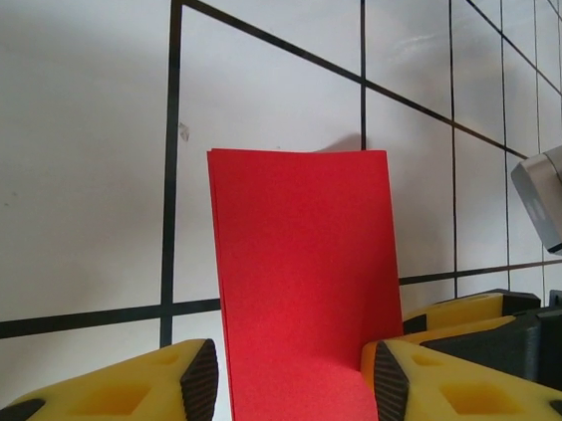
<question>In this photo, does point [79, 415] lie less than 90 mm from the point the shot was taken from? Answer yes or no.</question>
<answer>yes</answer>
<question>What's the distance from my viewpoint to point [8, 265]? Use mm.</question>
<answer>around 94 mm</answer>
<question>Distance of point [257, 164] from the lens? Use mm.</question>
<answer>around 146 mm</answer>
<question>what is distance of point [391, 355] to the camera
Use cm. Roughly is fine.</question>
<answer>around 8 cm</answer>
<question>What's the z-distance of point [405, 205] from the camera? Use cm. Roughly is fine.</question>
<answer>around 21 cm</answer>
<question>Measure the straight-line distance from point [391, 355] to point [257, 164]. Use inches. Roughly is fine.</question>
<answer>around 3 in</answer>
